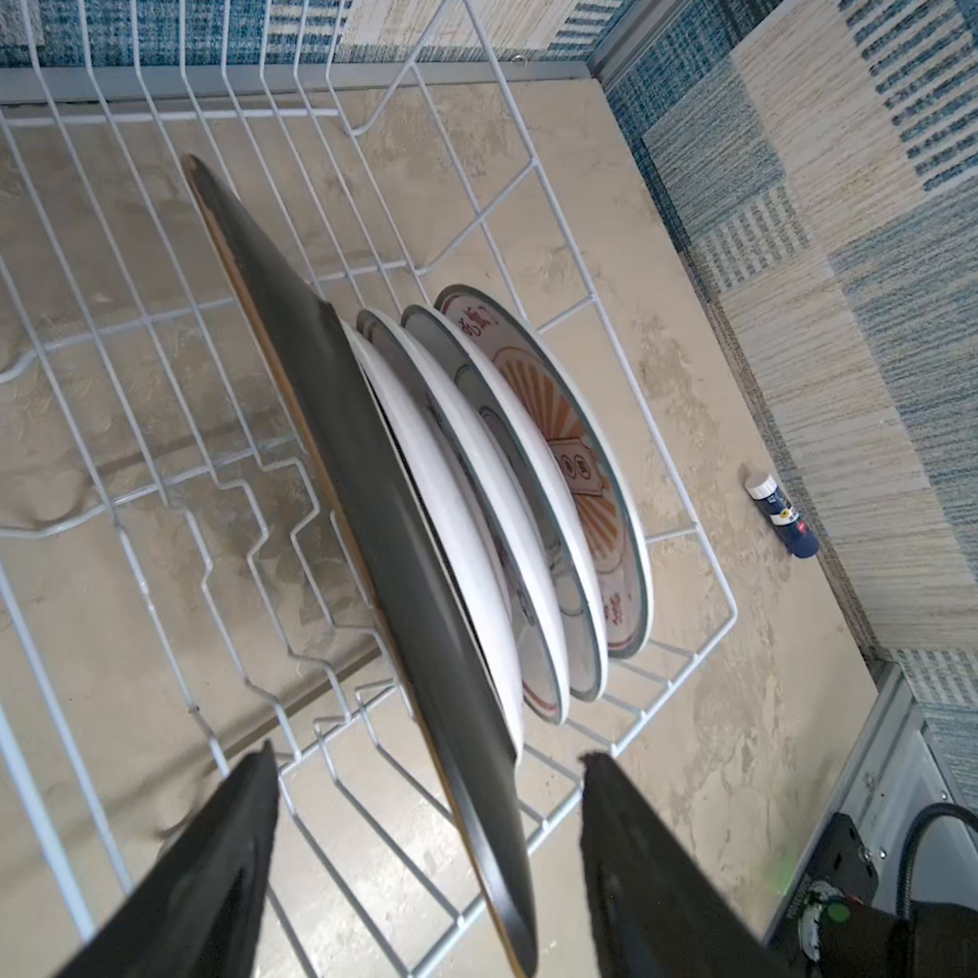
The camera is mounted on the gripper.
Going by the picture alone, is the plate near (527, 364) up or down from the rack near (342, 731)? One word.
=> up
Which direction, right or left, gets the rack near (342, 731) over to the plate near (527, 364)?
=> right
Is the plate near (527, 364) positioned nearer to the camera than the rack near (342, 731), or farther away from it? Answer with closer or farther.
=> closer
